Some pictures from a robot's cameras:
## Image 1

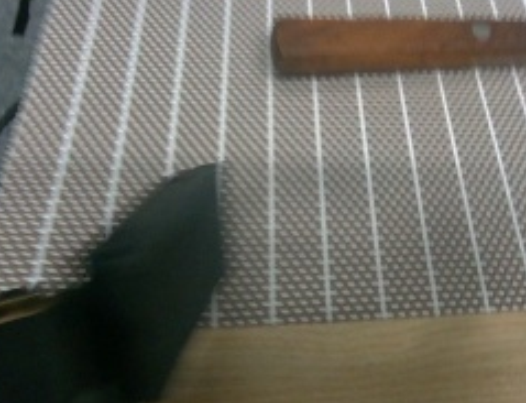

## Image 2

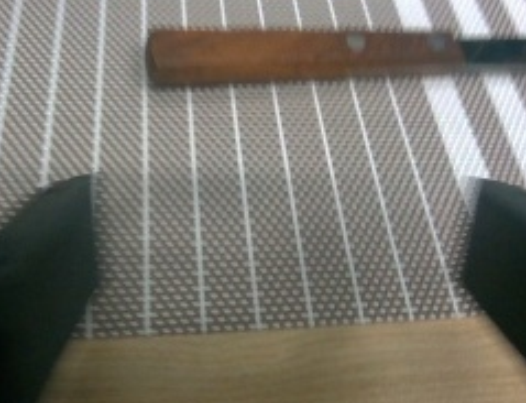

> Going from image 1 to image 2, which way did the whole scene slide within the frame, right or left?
left
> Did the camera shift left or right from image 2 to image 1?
left
